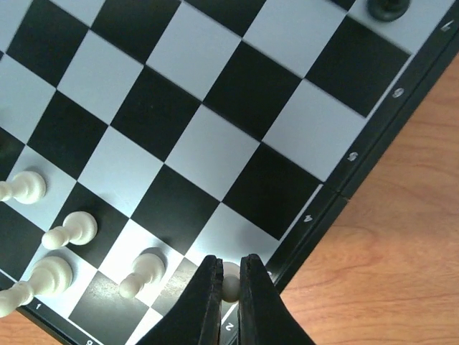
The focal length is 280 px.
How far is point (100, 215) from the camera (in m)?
0.134
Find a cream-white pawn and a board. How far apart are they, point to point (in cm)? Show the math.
Cream-white pawn: pixel (79, 229), depth ≈ 12.7 cm
Board: pixel (217, 127), depth ≈ 12.5 cm
Offset across the image ≈ 7.8 cm
Depth offset = 12.7 - 12.5 = 0.2 cm
Total distance = sqrt(offset across the image^2 + depth offset^2) = sqrt(7.8^2 + 0.2^2) = 7.8 cm
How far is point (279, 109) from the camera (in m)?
0.122
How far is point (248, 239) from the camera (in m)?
0.127
